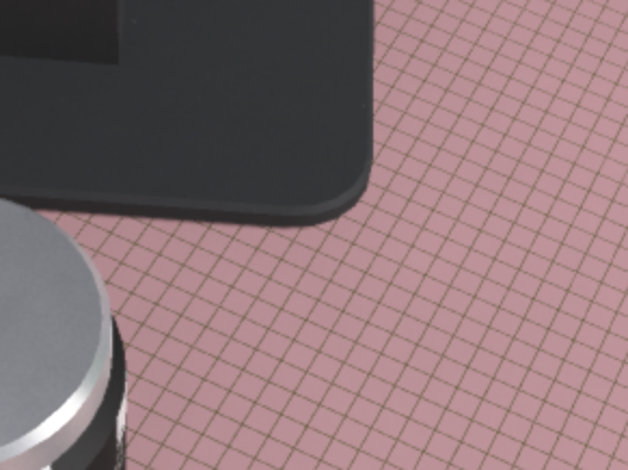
Input: Can you tell me whether the point at (65,389) or the point at (475,87) is closer to the camera?
Output: point at (65,389)
Input: Give the depth of the point at (152,389) relative to the camera. Measure in mm.
Output: 509
Input: Estimate how far the point at (255,95) lies from the point at (475,87) in the physical scene. Measure in mm.
Output: 77
Input: does the point at (275,130) exceed 1000 mm in distance from the camera
Return a boolean.
Output: False
